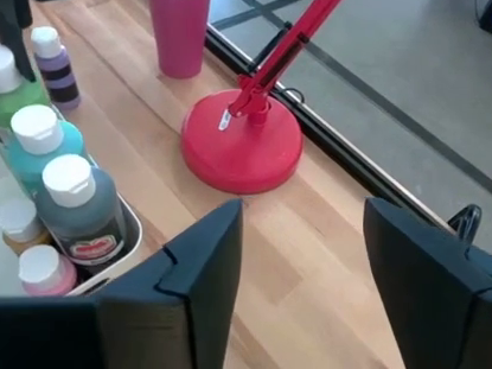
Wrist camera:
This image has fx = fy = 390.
1. What depth does the camera see the green paint bottle at?
Approximately 266 mm.
2. What depth does the camera see the white cap at [68, 173] at?
Approximately 236 mm.
3. Right or left: which way to slide the gripper toward the white cap at [68, 173]?
Looks like left.
4. Determine the lateral and vertical displacement of the end effector required to align it with the green paint bottle in the gripper's own frame.
Go 192 mm to the left and 1 mm up.
